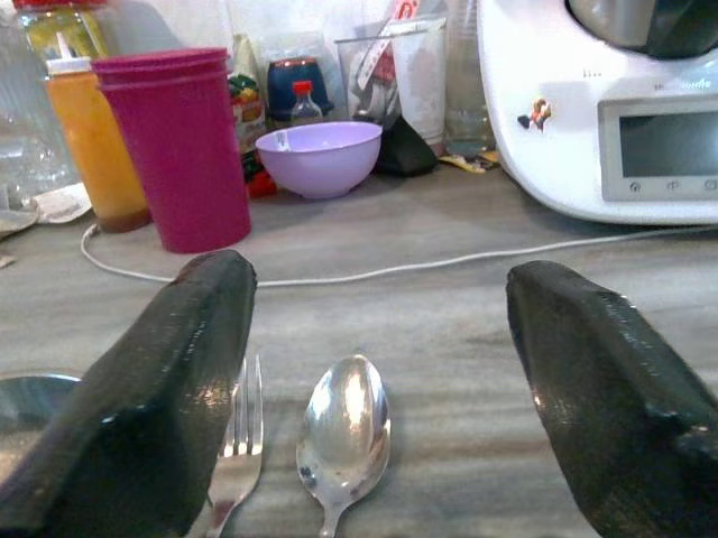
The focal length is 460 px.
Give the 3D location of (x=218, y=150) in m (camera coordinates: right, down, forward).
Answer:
(-0.118, -0.096, 0.384)

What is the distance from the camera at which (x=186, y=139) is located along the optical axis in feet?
1.203

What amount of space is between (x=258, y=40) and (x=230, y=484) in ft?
1.907

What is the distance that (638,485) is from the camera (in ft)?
0.199

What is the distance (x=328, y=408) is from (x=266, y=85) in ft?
1.658

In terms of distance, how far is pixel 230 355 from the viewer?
8.5 centimetres

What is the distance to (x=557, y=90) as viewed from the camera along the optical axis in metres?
0.372

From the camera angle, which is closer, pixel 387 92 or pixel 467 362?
pixel 467 362

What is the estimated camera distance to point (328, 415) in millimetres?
189

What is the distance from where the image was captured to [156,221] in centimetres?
41.1

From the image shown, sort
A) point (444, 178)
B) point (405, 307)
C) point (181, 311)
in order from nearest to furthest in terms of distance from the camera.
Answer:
point (181, 311), point (405, 307), point (444, 178)

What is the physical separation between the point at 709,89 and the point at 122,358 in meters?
0.433

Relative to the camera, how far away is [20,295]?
0.366m

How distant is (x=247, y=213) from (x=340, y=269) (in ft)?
0.452

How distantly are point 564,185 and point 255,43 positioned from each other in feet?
1.496

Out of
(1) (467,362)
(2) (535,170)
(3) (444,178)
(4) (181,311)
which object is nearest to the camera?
(4) (181,311)

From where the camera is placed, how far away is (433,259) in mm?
346

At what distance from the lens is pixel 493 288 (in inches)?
11.79

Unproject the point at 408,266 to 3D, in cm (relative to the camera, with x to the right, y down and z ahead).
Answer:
(3.8, 0.2, 33.7)

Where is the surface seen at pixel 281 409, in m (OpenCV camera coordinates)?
(-0.037, 0.070, 0.219)

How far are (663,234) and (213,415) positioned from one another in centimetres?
37.5

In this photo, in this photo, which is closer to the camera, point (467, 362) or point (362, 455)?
point (362, 455)

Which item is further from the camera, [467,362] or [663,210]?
[663,210]
